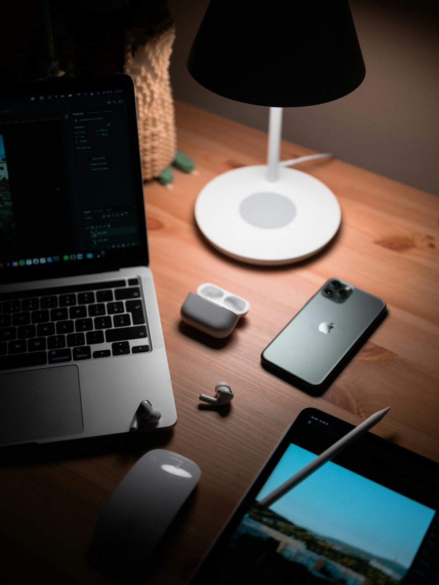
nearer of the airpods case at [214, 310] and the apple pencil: the apple pencil
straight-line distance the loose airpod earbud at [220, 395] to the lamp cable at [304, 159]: 392 mm
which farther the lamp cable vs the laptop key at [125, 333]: the lamp cable
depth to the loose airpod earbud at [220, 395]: 827 mm
